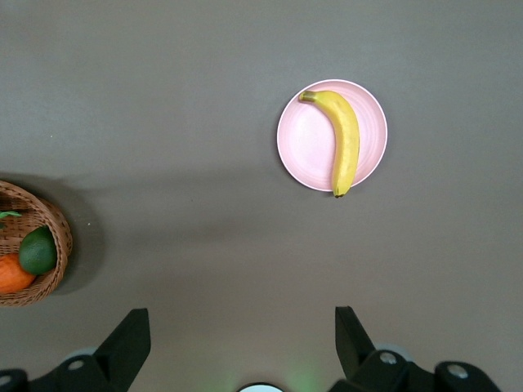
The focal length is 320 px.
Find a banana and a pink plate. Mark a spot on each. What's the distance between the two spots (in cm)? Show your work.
Banana: pixel (335, 106), depth: about 53.8 cm
Pink plate: pixel (306, 134), depth: about 57.9 cm
Offset across the image: about 6.0 cm
Depth offset = 57.9 - 53.8 = 4.1 cm
Straight-line distance = sqrt(offset across the image^2 + depth offset^2) = sqrt(6.0^2 + 4.1^2) = 7.3 cm
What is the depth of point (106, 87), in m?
0.57
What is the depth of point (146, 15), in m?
0.54
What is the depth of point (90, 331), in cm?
68.4
